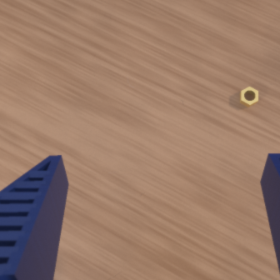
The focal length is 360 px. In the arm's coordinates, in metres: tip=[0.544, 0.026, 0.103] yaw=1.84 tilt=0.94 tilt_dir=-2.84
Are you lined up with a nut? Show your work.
Nut: pixel (251, 91)
Spot straight below the gripper: (169, 186)
Error right in the image ≈ 0.048 m
Error up in the image ≈ 0.053 m
Image right, in the arm's axes = (cos(yaw), sin(yaw)) = (cos(1.84), sin(1.84)) = (-0.266, 0.964)
Image up, in the arm's axes = (-sin(yaw), cos(yaw)) = (-0.964, -0.266)
Move = error right × image right + error up × image up = 0.048 × (-0.266, 0.964) + 0.053 × (-0.964, -0.266) = (-0.064, 0.032) m
New position = tip + move = (0.544, 0.026) + (-0.064, 0.032) = (0.480, 0.058) m
Length of the move = √((-0.064)² + 0.032²) = 0.072 m
Lined up (within 0.02 m)? 0.072 ≥ 0.02, so no
